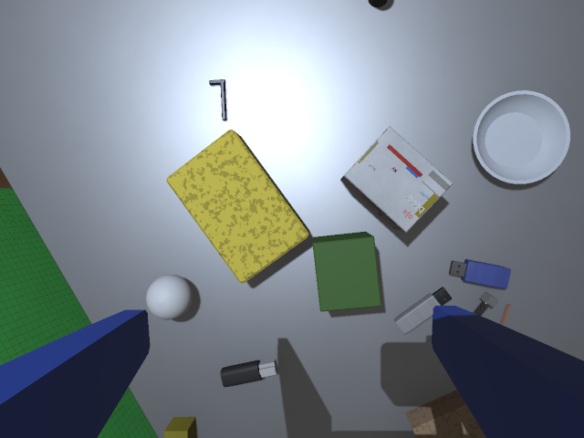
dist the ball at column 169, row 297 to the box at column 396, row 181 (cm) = 21
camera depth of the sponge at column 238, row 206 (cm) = 30
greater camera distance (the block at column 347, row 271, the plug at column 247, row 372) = plug
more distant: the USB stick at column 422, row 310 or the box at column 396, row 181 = USB stick
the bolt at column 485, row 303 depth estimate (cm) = 31
